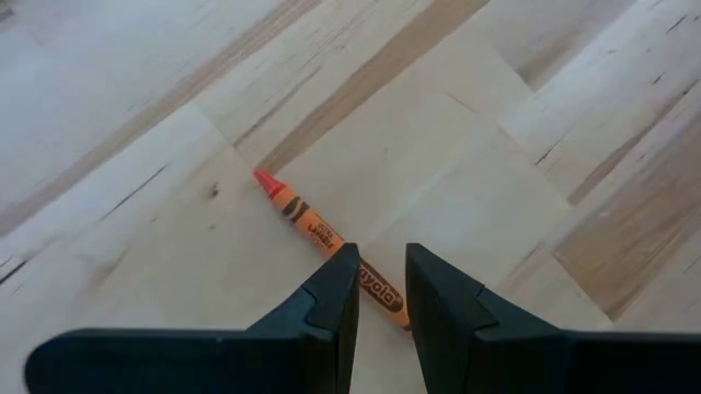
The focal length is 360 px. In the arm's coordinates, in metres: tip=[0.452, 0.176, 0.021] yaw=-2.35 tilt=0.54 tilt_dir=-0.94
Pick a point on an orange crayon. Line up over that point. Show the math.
Orange crayon: at (312, 223)
Spot straight below the gripper: (372, 263)
Offset right in the image ≈ -0.023 m
Offset up in the image ≈ 0.014 m
Image right, in the arm's axes = (cos(yaw), sin(yaw)) = (cos(-2.35), sin(-2.35)) = (-0.703, -0.711)
Image up, in the arm's axes = (-sin(yaw), cos(yaw)) = (0.711, -0.703)
Move = offset right × image right + offset up × image up = -0.023 × (-0.703, -0.711) + 0.014 × (0.711, -0.703) = (0.026, 0.007) m
Goal = tip + move = (0.452, 0.176) + (0.026, 0.007) = (0.478, 0.183) m
Distance to move = √(0.026² + 0.007²) = 0.027 m
Lined up to begin with (within 0.02 m)? 0.027 ≥ 0.02, so no
